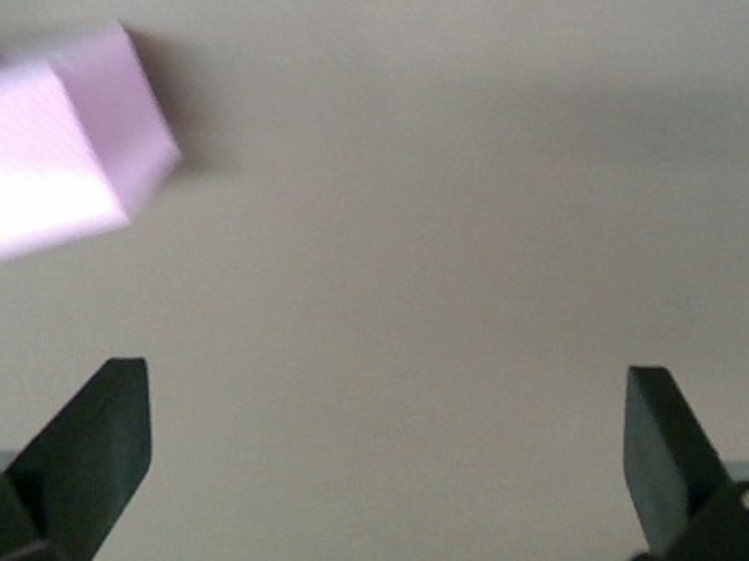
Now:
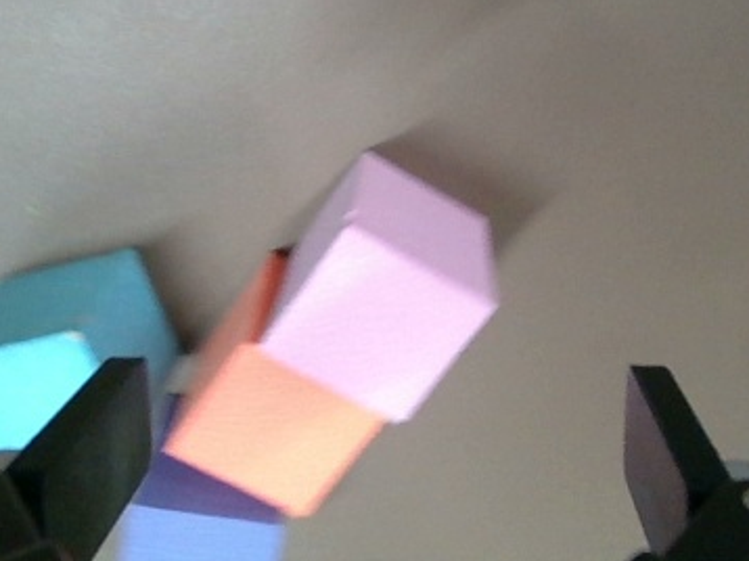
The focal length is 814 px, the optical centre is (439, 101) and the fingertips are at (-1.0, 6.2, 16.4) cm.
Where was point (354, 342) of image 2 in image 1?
out of view
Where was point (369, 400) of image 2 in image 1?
out of view
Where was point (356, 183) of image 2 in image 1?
[92, 42]
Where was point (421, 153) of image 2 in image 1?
[161, 59]
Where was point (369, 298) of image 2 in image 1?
[28, 141]
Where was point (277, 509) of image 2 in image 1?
out of view
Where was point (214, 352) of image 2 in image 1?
out of view
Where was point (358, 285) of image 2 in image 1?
[27, 124]
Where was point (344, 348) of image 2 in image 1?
out of view
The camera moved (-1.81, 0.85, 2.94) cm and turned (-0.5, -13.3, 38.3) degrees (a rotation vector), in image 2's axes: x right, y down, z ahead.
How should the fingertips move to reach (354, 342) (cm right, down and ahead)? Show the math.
In image 1: out of view, so can't triangulate
Depth by eye ≈ 28.2 cm
Right of the camera = (x - centre x) × depth / focal length = (354 - 439) × 28.2 / 814 = -2.9 cm
Down from the camera = (y - centre y) × depth / focal length = (342 - 101) × 28.2 / 814 = 8.3 cm
Offset = (right, down, depth) - fingertips = (-2.9, 8.3, 28.2) - (-1.0, 6.2, 16.4) = (-1.9, 2.1, 11.8) cm
If I closed now, would that point be between the fingertips? no
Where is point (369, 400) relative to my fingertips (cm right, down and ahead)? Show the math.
In image 1: out of view, so can't triangulate
Depth by eye ≈ 29.1 cm
Right of the camera = (x - centre x) × depth / focal length = (369 - 439) × 29.1 / 814 = -2.5 cm
Down from the camera = (y - centre y) × depth / focal length = (400 - 101) × 29.1 / 814 = 10.7 cm
Offset = (right, down, depth) - fingertips = (-2.5, 10.7, 29.1) - (-1.0, 6.2, 16.4) = (-1.5, 4.5, 12.7) cm
If I closed now, would that point be between the fingertips? no
